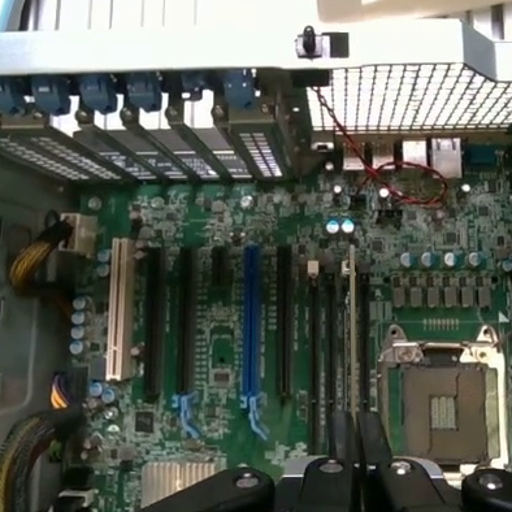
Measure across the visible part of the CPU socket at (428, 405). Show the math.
True size ≈ 7.5 cm
Opposite edges: (379, 407), (504, 402)
Apparent size = √((504 - 379)² + (407 - 402)²) = 125 px
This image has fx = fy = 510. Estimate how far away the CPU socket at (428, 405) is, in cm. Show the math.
Depth = focal length · true size / apparent size = 510 · 7.5 / 125 = 30.6 cm
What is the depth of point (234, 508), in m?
0.09
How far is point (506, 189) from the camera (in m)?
0.33
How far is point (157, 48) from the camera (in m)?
0.18
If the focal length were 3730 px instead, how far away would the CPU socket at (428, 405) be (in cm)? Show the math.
Depth = focal length · true size / apparent size = 3730 · 7.5 / 125 = 223.8 cm
